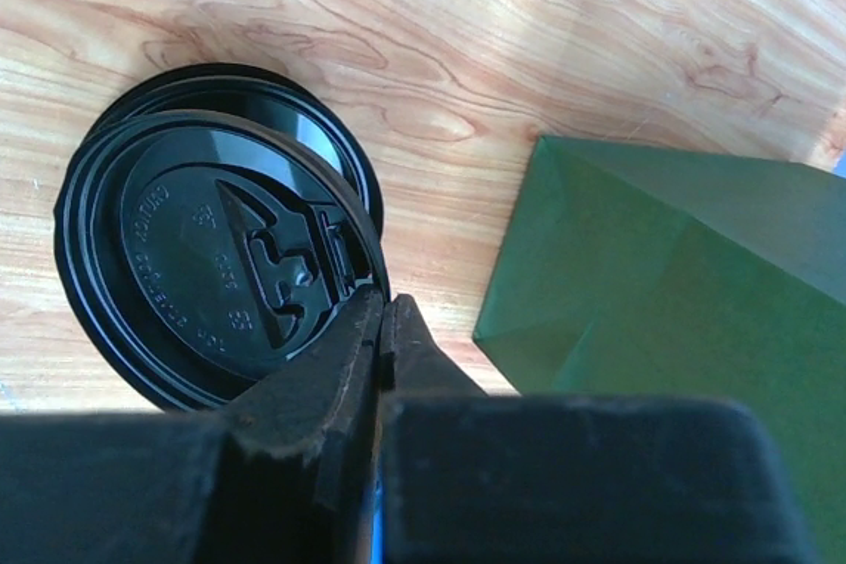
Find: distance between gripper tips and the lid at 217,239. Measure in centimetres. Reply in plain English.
The separation between the fingertips and the lid at 217,239 measures 4.7 centimeters.
